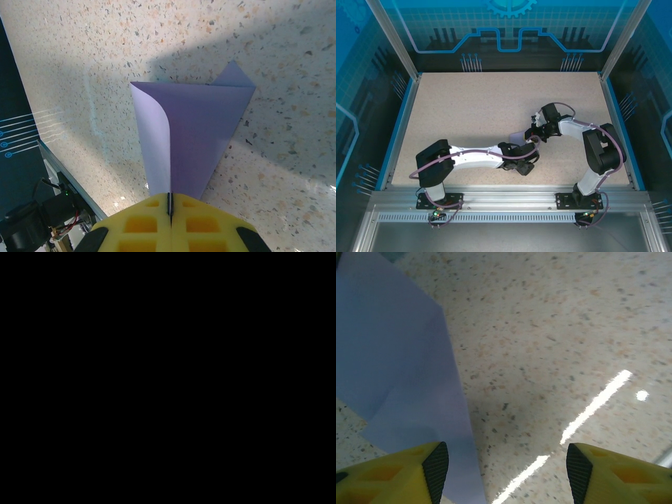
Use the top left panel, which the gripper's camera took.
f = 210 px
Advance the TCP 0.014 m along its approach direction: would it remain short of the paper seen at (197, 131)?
yes

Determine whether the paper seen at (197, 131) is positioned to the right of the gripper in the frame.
yes

